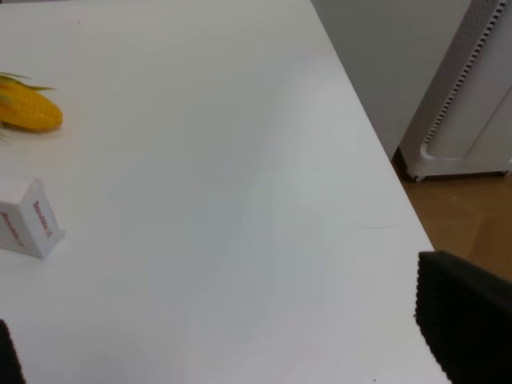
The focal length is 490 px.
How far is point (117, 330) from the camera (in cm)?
32.6
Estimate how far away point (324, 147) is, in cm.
46.3
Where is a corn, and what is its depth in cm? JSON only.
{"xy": [26, 108], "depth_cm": 41.9}
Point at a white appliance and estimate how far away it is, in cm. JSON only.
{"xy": [459, 131], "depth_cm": 124.9}
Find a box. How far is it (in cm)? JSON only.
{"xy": [30, 232], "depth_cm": 33.4}
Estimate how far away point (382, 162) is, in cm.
45.6
